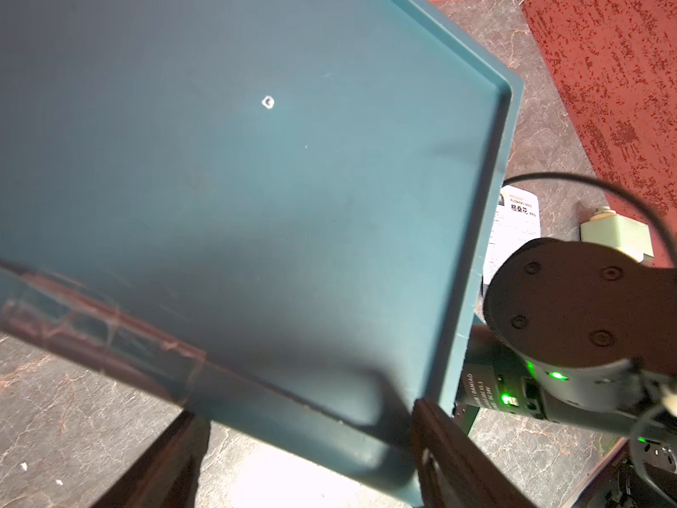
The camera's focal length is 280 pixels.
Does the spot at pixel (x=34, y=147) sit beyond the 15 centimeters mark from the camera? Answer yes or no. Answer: No.
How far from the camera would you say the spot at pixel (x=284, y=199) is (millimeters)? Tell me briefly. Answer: In camera coordinates, the spot at pixel (x=284, y=199) has a depth of 100 millimeters.
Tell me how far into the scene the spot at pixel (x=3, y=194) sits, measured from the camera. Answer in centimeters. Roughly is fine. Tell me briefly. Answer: From the viewpoint of this photo, the spot at pixel (x=3, y=194) is 7 centimeters away.
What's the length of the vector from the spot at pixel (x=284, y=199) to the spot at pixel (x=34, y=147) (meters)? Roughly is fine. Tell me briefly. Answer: Between the spot at pixel (x=284, y=199) and the spot at pixel (x=34, y=147), the distance is 0.07 meters.
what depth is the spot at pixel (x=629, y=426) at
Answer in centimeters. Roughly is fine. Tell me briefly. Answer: The depth of the spot at pixel (x=629, y=426) is 17 centimeters.
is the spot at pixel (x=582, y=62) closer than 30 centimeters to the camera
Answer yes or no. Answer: No.
